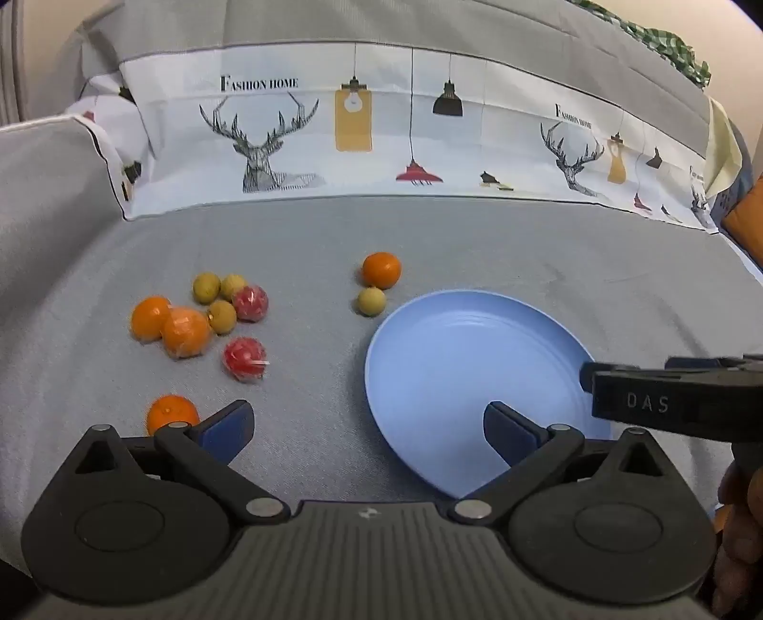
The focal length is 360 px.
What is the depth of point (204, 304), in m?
0.302
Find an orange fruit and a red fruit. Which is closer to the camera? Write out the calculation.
Orange fruit: at (382, 267), depth ≈ 33.6 cm
Red fruit: at (250, 302), depth ≈ 28.3 cm
Depths: 28.3 < 33.6
Closer: red fruit
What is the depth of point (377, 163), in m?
0.542
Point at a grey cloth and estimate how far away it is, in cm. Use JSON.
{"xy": [552, 39], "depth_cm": 47.5}
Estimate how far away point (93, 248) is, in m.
0.327
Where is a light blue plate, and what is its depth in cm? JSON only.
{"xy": [451, 352], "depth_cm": 28.7}
